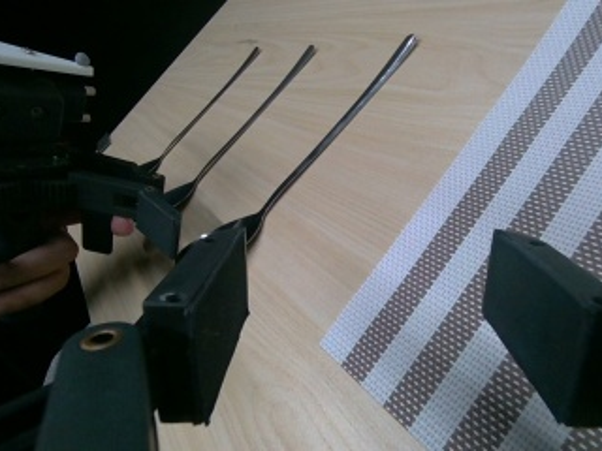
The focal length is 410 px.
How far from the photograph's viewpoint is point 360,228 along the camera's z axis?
0.179 meters

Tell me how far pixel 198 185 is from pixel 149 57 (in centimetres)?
83.6

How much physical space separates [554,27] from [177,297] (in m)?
0.194

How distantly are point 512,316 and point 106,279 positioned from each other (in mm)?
298

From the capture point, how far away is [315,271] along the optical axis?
0.182 meters

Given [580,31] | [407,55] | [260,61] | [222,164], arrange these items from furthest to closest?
[260,61], [222,164], [407,55], [580,31]

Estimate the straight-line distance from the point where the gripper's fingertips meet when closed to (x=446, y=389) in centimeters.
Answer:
5.2

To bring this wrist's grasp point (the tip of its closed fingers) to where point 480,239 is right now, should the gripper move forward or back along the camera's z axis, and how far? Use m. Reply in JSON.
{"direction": "forward", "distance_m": 0.028}

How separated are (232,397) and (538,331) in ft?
0.443

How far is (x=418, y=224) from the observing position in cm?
16.0

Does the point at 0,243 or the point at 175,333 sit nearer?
the point at 175,333

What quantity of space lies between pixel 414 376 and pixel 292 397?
1.96 inches

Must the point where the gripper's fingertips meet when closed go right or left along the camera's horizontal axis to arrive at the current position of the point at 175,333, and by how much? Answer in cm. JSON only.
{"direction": "left", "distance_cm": 3.5}

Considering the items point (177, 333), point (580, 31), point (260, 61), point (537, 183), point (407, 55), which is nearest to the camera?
point (177, 333)

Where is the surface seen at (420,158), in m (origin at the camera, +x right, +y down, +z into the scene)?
(0.053, -0.030, 0.179)

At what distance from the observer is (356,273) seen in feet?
0.548

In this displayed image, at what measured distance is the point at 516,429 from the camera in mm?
104

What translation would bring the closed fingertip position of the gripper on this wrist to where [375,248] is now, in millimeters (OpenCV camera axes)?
(15, 3, 56)

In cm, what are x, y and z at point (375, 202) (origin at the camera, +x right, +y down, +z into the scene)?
(3.4, -1.1, 18.2)

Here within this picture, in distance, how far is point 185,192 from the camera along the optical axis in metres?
0.299

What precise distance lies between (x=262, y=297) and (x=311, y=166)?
0.257 ft

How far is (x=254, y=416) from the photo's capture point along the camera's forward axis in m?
0.160

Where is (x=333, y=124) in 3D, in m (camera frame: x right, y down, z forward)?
(0.019, -0.058, 0.236)

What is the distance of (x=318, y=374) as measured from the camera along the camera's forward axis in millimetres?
152

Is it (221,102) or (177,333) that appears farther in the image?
(221,102)

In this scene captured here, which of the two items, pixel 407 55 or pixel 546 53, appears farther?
pixel 407 55

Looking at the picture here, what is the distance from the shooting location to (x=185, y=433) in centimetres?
17.8
